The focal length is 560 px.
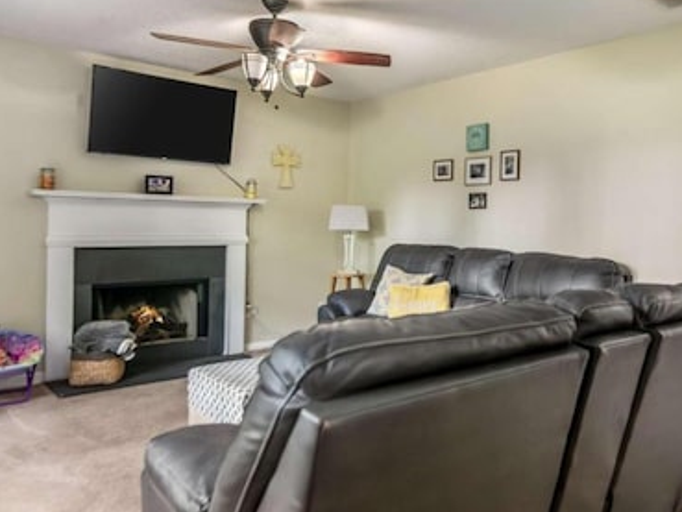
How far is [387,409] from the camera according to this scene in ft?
3.28

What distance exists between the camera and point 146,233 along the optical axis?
15.3ft

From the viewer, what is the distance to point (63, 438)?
3260mm

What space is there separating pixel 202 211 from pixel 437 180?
2.01 m

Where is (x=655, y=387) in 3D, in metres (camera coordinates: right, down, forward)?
(0.95, 0.40, 1.63)

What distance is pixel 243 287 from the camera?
16.8 feet

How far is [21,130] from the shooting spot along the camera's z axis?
4.20 m

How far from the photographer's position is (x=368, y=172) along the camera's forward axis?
5576 mm

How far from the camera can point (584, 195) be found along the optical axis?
3665mm

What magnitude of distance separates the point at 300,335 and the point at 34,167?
3859 mm

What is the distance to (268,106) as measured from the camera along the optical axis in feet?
17.1

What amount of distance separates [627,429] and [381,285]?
278cm

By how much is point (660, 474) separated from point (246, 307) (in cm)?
391

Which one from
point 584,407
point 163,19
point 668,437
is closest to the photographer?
point 584,407

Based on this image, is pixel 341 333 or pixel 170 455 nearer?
pixel 341 333

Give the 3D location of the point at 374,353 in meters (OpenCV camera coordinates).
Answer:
(0.07, 0.18, 1.08)

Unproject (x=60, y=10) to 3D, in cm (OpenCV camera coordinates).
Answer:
(-163, -145, 344)

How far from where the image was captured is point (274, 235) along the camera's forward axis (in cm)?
538

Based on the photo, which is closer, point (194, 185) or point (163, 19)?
point (163, 19)

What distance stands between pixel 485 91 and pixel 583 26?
3.90 feet

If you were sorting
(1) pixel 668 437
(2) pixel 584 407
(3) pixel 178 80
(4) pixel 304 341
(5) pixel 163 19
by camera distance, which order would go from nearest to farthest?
(4) pixel 304 341
(2) pixel 584 407
(1) pixel 668 437
(5) pixel 163 19
(3) pixel 178 80

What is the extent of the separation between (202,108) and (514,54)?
2530 millimetres

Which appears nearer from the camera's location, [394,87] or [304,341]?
[304,341]
